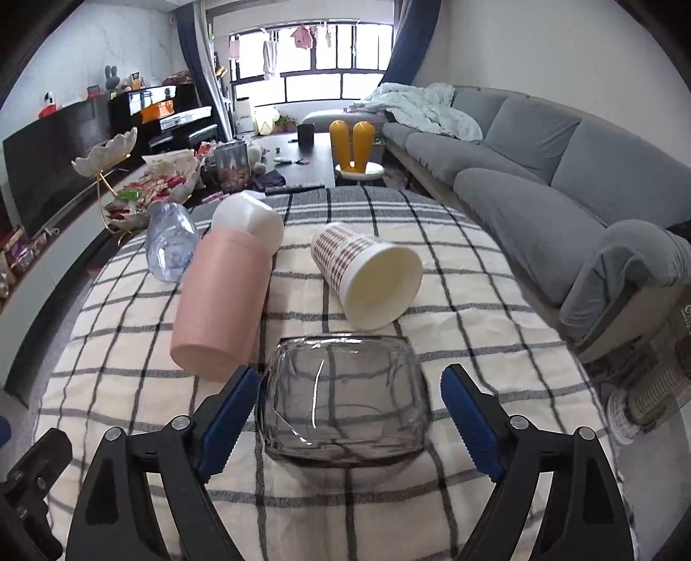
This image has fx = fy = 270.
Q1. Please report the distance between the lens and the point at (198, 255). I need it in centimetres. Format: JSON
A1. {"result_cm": 19.4}

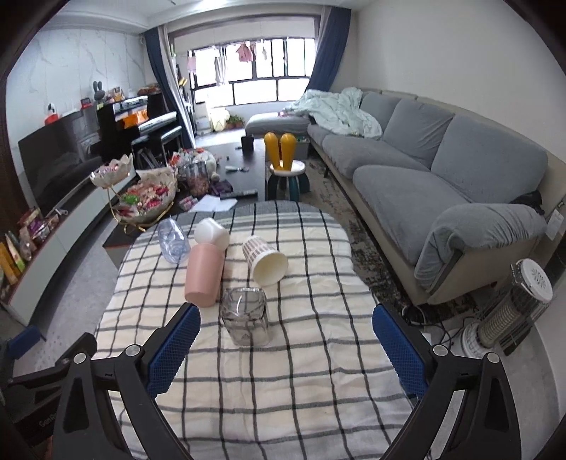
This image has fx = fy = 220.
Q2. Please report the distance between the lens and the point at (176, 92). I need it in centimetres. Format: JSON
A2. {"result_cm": 244.3}

